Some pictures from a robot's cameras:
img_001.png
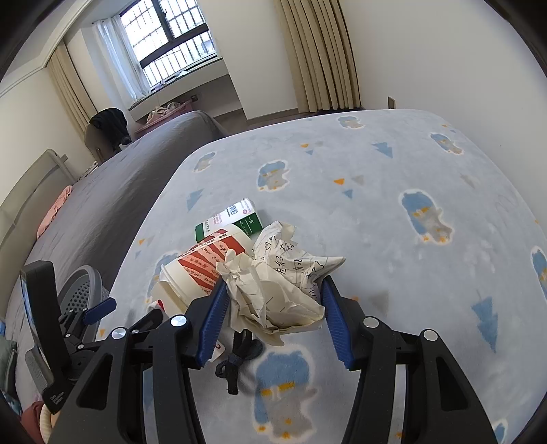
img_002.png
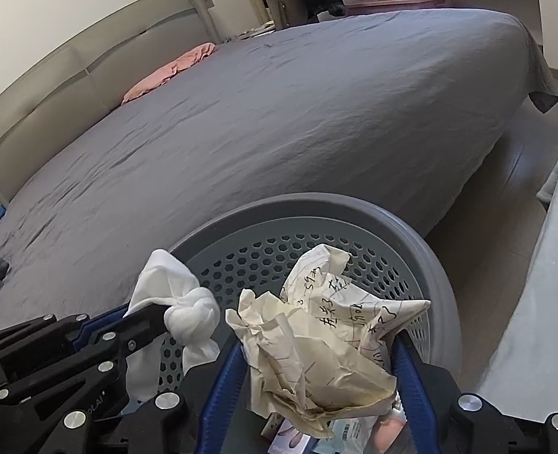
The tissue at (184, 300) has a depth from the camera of 165 mm.
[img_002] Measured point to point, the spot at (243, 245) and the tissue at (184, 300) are 146 mm apart.
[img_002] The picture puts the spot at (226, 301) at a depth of 329 mm.
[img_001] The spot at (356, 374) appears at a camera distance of 128 mm.
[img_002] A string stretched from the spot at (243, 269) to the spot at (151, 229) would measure 109 mm.
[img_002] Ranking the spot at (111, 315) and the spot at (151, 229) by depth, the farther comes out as the spot at (151, 229).
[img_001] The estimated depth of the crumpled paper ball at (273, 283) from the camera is 100 mm.
